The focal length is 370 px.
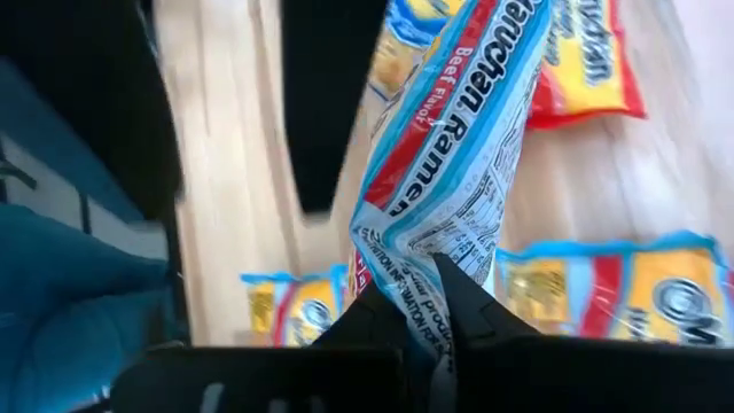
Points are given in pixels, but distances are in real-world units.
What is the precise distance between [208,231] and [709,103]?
0.413 metres

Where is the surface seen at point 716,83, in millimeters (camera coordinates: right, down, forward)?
(211, -77, 225)

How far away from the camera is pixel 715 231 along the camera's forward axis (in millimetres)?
221

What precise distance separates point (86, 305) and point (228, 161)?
1.860 feet

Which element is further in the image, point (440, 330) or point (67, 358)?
point (67, 358)

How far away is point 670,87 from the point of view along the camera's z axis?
23.3 cm

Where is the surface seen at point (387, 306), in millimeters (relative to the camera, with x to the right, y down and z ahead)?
(3, 20, 73)

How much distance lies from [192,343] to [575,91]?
1.304ft

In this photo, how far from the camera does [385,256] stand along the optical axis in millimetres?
86

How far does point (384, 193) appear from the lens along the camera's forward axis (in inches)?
3.52

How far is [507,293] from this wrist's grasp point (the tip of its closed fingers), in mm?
153

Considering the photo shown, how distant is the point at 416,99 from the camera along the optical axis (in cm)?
9.0

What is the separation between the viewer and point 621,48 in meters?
0.220

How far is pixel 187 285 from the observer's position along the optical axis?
38.0 cm

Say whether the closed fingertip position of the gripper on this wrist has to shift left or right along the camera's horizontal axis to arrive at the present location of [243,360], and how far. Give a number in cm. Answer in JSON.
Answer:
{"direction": "left", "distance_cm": 2.3}

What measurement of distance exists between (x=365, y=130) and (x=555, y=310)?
0.647 ft

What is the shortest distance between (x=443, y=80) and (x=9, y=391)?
79.5 cm

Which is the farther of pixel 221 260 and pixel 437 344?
pixel 221 260

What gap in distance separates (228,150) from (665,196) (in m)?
0.363

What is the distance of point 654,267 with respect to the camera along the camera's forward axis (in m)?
0.193

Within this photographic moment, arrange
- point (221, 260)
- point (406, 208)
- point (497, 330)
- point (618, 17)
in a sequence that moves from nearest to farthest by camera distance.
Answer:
point (497, 330), point (406, 208), point (618, 17), point (221, 260)

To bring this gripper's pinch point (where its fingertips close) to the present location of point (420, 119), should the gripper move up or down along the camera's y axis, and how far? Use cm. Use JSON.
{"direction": "up", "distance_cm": 4.0}

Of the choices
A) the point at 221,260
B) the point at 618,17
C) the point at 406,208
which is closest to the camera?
the point at 406,208

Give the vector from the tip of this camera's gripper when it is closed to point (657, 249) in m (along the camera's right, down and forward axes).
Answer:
(0.141, 0.003, 0.085)

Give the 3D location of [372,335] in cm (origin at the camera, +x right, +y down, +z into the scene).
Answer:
(0.0, 2.1, 6.1)

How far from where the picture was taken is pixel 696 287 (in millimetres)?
181

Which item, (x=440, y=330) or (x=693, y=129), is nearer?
(x=440, y=330)
